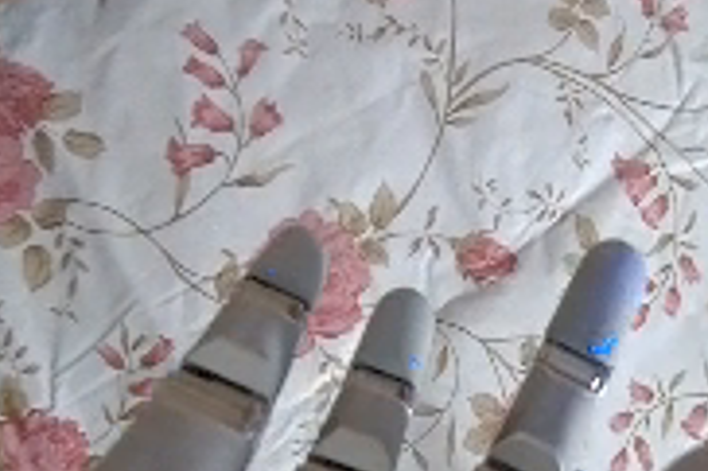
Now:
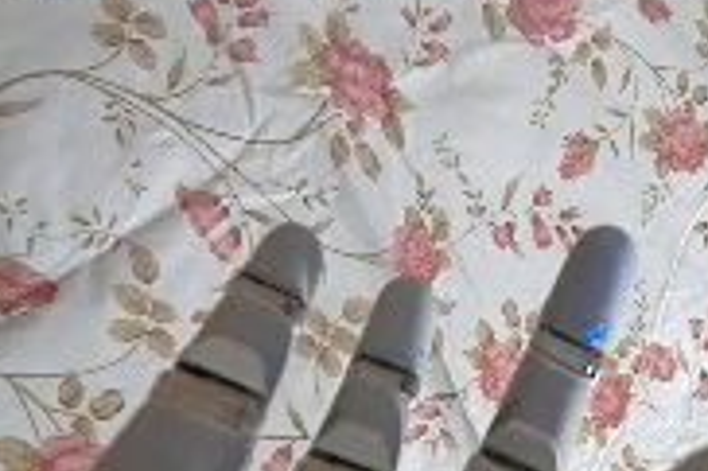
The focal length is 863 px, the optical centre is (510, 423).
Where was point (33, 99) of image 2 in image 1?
[501, 86]
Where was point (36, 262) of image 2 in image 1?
[501, 236]
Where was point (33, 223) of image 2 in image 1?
[499, 201]
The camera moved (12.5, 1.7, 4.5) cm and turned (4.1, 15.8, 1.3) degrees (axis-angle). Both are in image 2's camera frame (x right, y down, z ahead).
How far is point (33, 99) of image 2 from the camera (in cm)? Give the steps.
Same point in image 1: (501, 86)
Lens distortion: small, but non-square pixels can throw off triangulation
Depth ≈ 54.9 cm
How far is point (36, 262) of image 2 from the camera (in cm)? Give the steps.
Same point in image 1: (501, 236)
Lens distortion: small, but non-square pixels can throw off triangulation
Depth ≈ 55.1 cm
